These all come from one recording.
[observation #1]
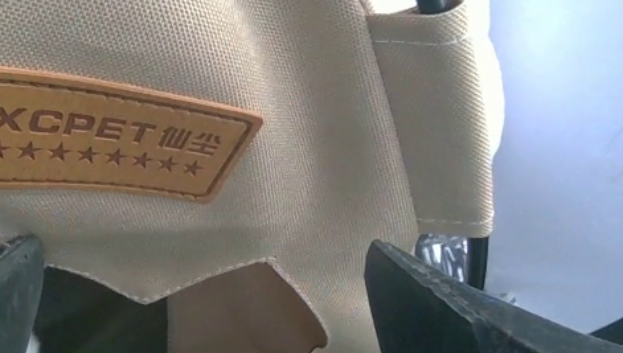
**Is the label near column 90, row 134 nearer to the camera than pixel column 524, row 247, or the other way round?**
The label near column 90, row 134

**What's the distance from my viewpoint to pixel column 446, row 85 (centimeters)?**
15.4cm

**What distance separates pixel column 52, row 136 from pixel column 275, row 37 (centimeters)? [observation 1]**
6.0cm

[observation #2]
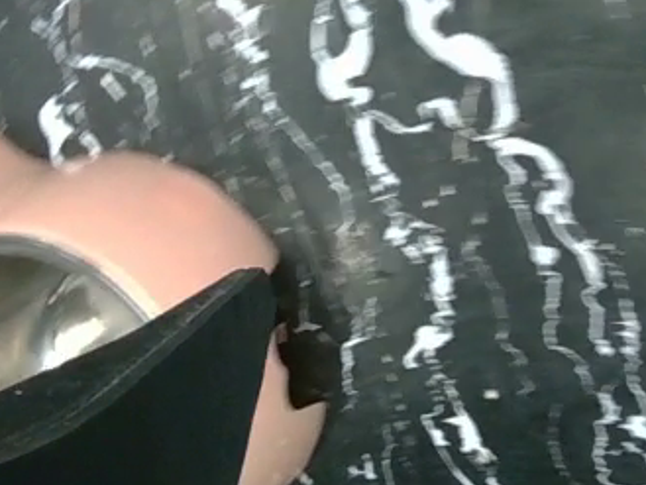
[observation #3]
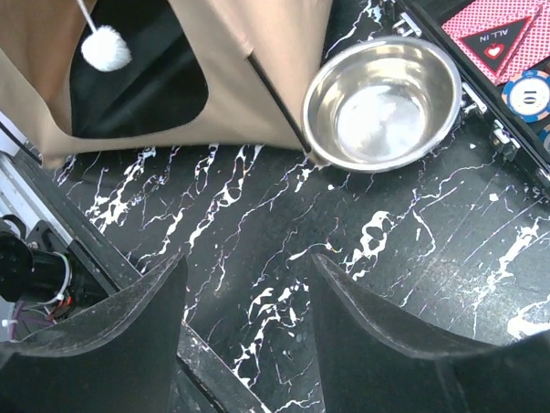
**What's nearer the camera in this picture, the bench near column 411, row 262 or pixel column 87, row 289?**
The bench near column 411, row 262

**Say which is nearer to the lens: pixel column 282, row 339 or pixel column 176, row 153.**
Pixel column 282, row 339

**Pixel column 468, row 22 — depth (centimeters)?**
36.3cm

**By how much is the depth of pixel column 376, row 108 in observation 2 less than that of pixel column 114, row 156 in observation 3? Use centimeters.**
23.0cm

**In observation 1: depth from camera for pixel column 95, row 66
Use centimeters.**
11.6cm

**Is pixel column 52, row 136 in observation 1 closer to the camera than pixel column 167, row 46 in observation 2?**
Yes

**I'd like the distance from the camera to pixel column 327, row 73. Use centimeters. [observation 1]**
15.4cm

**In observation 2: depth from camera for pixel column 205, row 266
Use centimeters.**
31.8cm

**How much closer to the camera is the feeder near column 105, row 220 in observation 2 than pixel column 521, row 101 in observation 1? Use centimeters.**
53.3cm

